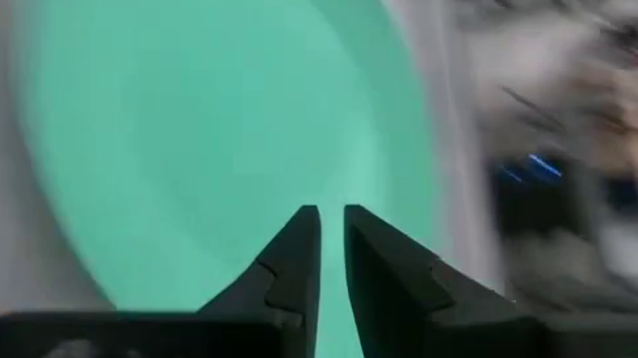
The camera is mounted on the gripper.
Distance of the spot at (574, 99) from the lens? No need to be exact. Use a full sentence.
Answer:
Seen from the camera, the spot at (574, 99) lies at a depth of 257cm.
Distance of the spot at (54, 96) from the lens? No need to be exact. Use a full sentence.
Answer:
Seen from the camera, the spot at (54, 96) lies at a depth of 14cm.
Distance of the spot at (521, 97) from the lens? No need to be exact. Use a full sentence.
Answer:
Seen from the camera, the spot at (521, 97) lies at a depth of 277cm.
Distance of the spot at (487, 60) from the lens? No need to be exact. Use a full sentence.
Answer:
Seen from the camera, the spot at (487, 60) lies at a depth of 284cm.
Distance of the spot at (33, 38) from the lens? No need to be exact. Use a full sentence.
Answer:
Seen from the camera, the spot at (33, 38) lies at a depth of 13cm.
Distance of the spot at (609, 270) from the lens? No need to be exact. Use a full sentence.
Answer:
Seen from the camera, the spot at (609, 270) lies at a depth of 221cm.
Tell me the distance between the spot at (487, 60) and the spot at (54, 96). No need to be exact. Use a full sentence.
Answer:
The straight-line distance between the spot at (487, 60) and the spot at (54, 96) is 305cm.
